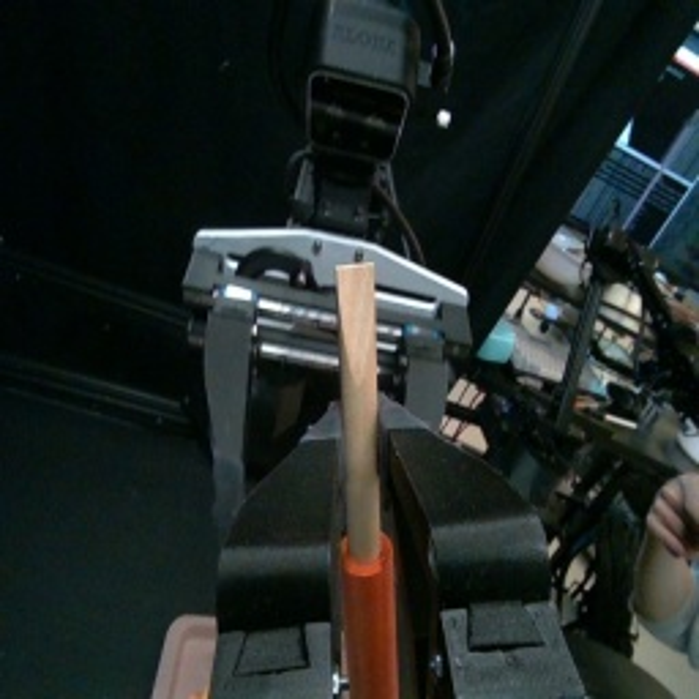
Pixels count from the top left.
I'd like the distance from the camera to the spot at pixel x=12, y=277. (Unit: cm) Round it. About 58 centimeters.
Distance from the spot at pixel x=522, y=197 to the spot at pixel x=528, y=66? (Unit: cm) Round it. About 15 centimeters.
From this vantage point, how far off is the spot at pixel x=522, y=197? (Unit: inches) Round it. About 26 inches.
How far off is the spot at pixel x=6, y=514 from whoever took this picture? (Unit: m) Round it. About 0.41 meters.
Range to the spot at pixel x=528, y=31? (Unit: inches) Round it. About 22 inches.
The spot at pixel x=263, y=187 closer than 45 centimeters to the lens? Nope.
